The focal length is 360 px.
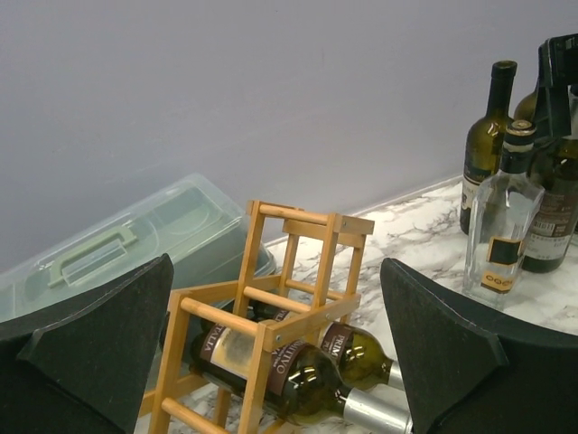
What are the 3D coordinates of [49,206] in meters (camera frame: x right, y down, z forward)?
(-0.408, -0.025, 0.588)

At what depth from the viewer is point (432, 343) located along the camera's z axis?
0.316ft

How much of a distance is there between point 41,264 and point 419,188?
0.70m

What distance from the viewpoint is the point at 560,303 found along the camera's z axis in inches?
19.93

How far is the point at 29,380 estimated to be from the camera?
0.07 m

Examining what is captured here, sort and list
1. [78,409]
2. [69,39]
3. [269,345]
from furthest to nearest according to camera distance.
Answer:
[69,39]
[269,345]
[78,409]

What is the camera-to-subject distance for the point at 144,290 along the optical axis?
122 millimetres

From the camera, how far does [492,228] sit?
0.44 m

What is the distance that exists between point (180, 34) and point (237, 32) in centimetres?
8.3

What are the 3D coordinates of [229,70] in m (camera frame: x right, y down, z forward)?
(-0.097, -0.234, 0.548)

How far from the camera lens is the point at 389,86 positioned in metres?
0.63

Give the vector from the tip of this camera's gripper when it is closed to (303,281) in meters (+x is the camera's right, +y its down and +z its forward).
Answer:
(0.028, 0.091, 0.496)

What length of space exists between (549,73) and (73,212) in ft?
2.31

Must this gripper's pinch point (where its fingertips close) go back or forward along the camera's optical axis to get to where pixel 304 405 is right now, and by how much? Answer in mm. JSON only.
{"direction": "forward", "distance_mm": 162}

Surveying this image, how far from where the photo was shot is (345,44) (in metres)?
0.57

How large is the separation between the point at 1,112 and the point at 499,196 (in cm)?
67.5

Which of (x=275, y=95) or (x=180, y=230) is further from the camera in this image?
(x=275, y=95)

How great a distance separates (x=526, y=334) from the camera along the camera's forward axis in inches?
2.80

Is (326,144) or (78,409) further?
(326,144)

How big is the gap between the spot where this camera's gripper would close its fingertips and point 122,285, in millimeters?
61

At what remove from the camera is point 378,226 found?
2.340ft

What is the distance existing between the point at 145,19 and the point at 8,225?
408 millimetres

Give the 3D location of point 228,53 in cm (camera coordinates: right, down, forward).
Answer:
(-9.7, -25.4, 53.4)

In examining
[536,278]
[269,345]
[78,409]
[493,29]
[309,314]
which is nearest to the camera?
[78,409]

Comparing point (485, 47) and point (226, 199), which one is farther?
point (485, 47)

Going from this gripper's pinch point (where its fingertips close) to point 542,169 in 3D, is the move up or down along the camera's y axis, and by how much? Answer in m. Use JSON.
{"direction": "up", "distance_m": 0.087}

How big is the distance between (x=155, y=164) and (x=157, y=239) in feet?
0.56
